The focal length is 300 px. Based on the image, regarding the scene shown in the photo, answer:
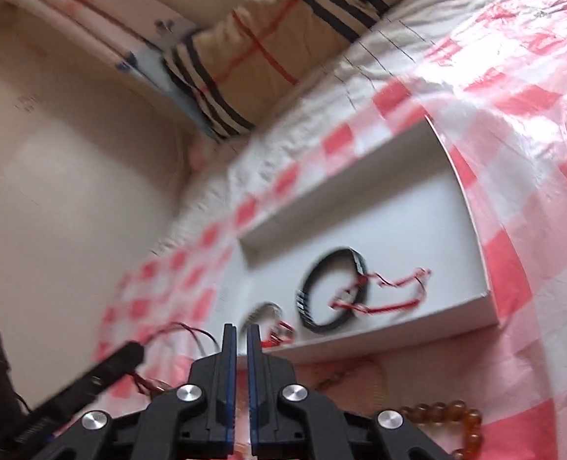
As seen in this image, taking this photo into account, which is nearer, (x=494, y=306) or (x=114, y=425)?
(x=114, y=425)

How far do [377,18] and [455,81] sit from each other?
490mm

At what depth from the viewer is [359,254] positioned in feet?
0.81

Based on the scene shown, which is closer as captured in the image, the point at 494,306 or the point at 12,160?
the point at 494,306

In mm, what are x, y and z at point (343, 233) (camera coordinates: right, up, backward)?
(60, -3, -298)

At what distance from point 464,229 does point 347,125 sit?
318 mm

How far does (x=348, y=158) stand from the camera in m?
0.40

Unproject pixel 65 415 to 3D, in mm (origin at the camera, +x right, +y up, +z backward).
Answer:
(-115, -98, -107)

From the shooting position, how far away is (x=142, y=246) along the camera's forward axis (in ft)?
3.06

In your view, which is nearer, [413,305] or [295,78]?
[413,305]

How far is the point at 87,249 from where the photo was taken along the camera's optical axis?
79.6cm

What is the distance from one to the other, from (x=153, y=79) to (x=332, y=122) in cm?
69.2

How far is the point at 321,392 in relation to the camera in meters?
0.20

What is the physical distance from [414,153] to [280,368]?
0.24 m

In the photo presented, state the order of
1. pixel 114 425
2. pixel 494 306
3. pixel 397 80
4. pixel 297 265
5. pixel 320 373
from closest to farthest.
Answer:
pixel 114 425 → pixel 494 306 → pixel 320 373 → pixel 297 265 → pixel 397 80

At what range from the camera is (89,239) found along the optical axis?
812mm

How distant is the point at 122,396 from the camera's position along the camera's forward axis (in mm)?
413

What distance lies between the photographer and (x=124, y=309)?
672 mm

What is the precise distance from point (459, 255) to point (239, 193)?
1.779ft

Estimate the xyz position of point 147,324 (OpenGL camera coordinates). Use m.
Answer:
(-0.281, -0.195, -0.560)

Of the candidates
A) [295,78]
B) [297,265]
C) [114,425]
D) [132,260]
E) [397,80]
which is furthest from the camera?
[132,260]

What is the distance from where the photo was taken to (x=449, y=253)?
190mm

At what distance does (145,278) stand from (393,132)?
2.167 ft
